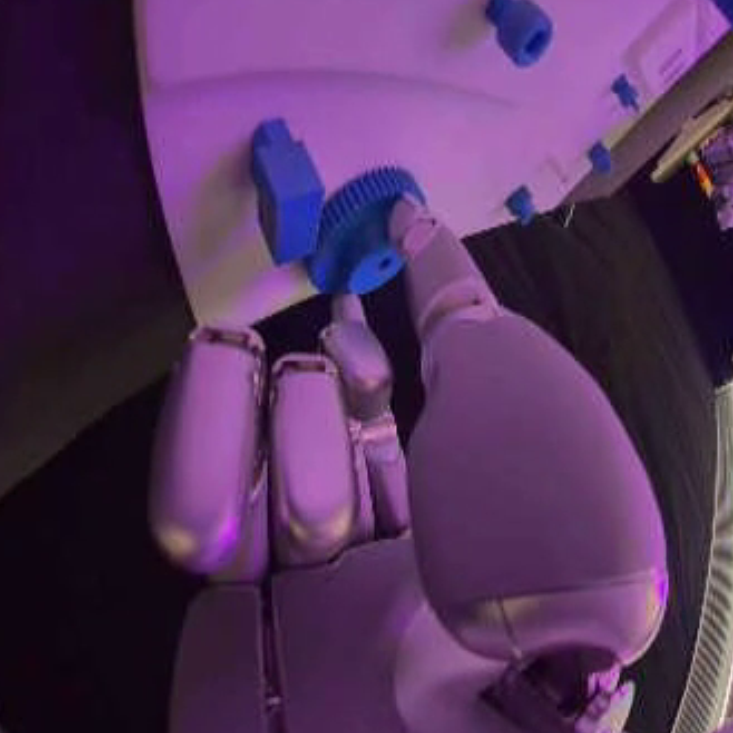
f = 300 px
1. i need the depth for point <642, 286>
126.9 cm
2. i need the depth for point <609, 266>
113.4 cm
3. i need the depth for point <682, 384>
115.9 cm
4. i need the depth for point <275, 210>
6.8 cm
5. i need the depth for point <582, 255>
103.8 cm
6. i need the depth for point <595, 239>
116.3 cm
